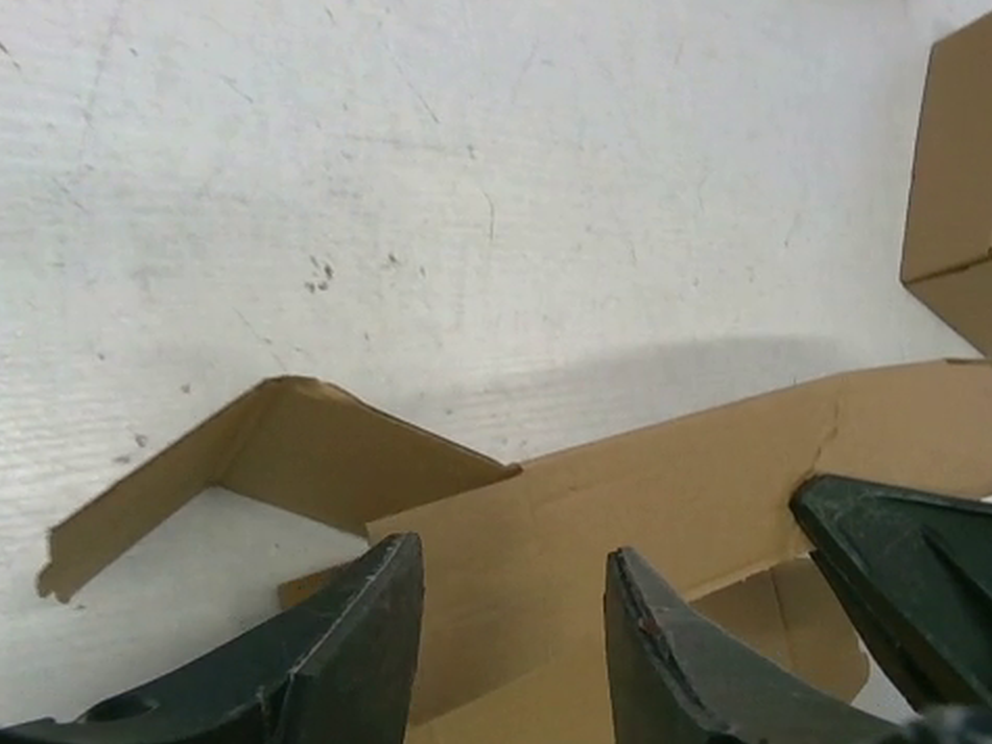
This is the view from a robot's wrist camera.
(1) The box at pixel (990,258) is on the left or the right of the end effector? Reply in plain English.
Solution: For alignment with the box at pixel (990,258), the direction of travel is right.
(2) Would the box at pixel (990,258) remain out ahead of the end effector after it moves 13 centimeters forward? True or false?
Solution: True
